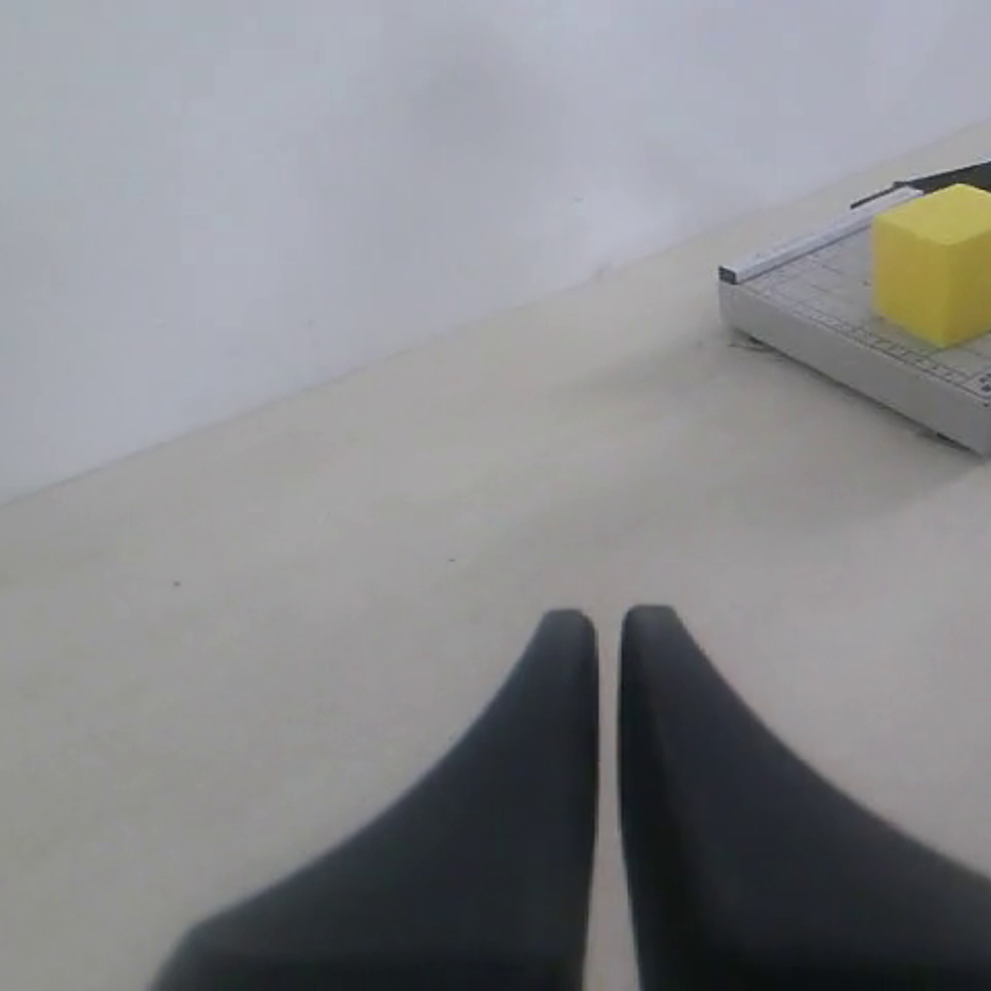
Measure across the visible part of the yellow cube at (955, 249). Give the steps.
Real size ≈ 9.0 cm
Edges: (955, 186), (955, 343)
Size in pixels = 343 - 186 = 157 px
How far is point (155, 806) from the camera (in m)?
0.413
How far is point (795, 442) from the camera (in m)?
0.553
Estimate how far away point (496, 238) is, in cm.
72.6
